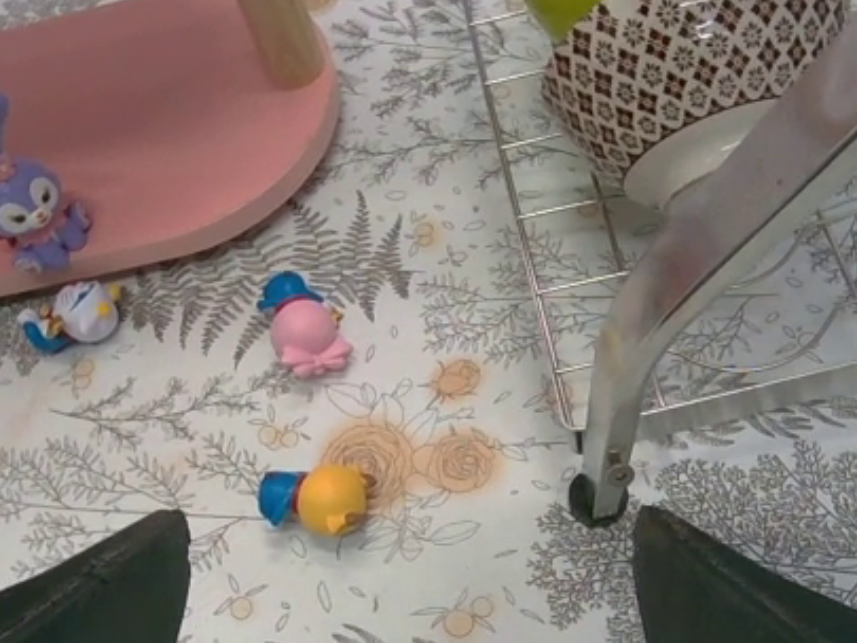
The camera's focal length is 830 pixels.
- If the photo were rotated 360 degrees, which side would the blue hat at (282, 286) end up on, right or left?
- left
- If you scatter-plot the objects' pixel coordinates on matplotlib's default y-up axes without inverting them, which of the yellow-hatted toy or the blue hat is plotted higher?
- the yellow-hatted toy
